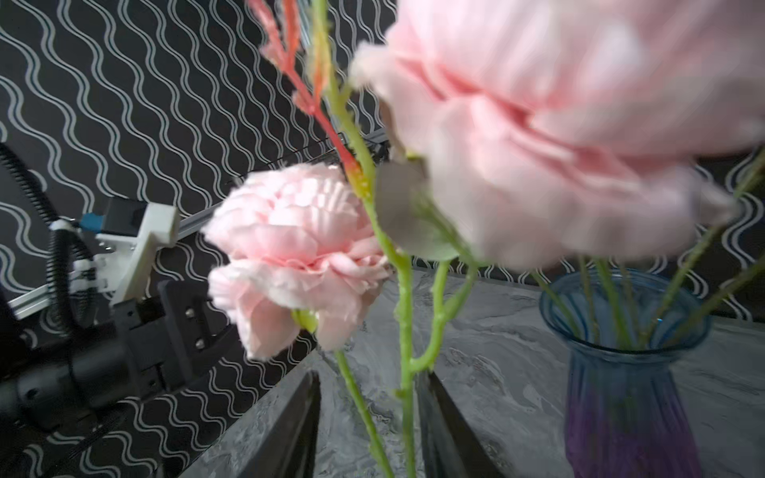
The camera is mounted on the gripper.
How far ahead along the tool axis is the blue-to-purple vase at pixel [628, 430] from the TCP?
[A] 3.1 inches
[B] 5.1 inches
[A]
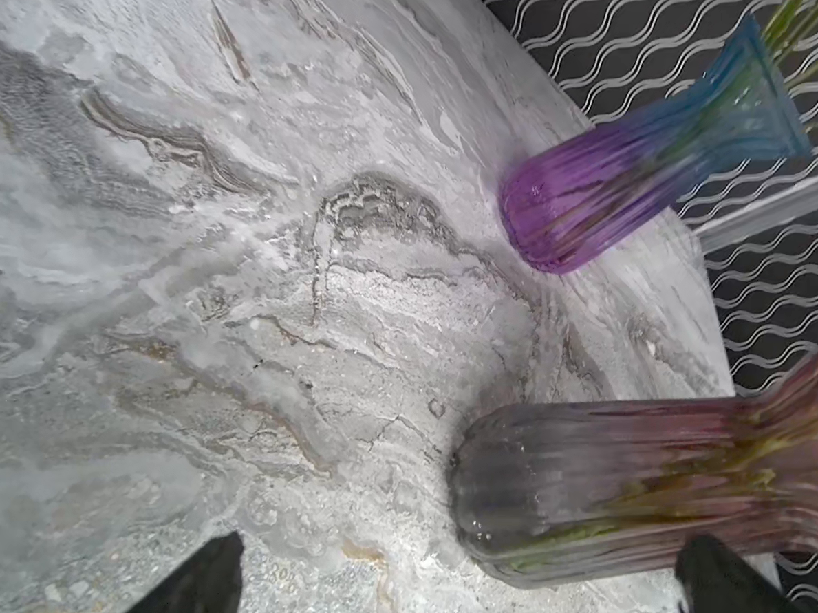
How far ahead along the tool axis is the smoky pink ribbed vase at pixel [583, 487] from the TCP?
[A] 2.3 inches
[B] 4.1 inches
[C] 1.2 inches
[B]
